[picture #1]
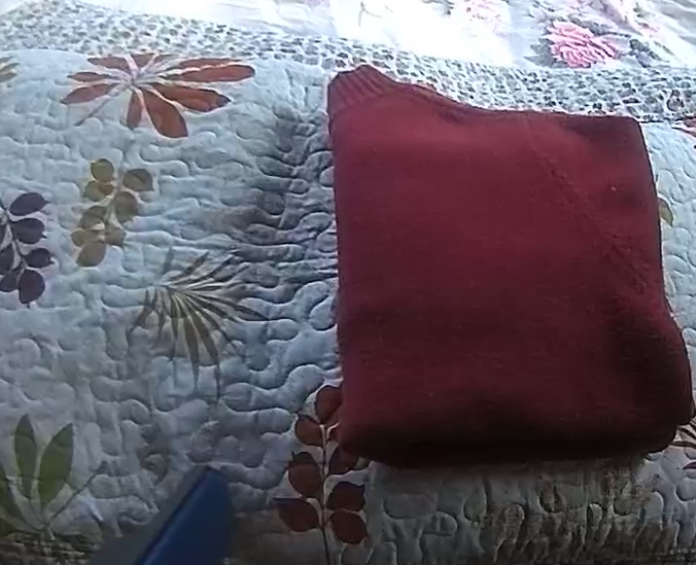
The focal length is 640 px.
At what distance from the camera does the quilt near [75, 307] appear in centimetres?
approx. 43.6 centimeters
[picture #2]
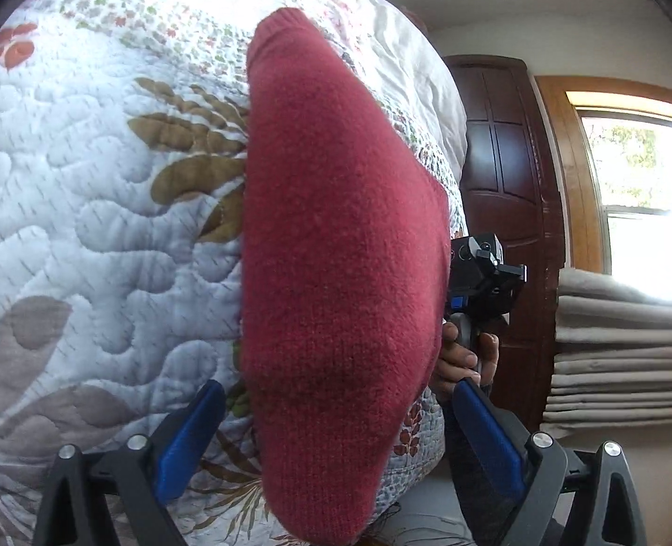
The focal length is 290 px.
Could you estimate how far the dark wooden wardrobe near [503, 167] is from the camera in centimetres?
approx. 93.1 centimeters
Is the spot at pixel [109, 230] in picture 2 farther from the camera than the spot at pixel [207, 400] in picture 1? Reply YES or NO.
NO
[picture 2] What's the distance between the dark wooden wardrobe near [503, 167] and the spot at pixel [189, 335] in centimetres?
approx. 116.7 centimeters
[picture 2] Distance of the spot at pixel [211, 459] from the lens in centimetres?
approx. 11.4 centimeters
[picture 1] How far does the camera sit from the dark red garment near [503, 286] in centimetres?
approx. 39.3 centimeters
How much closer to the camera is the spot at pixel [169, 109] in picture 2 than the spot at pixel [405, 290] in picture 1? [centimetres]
27.4 centimeters
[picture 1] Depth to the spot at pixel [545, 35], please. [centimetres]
approx. 98.9 centimeters
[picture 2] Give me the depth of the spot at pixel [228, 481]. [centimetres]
approx. 12.1 centimeters
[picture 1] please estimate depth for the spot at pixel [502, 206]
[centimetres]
approx. 41.9 centimeters
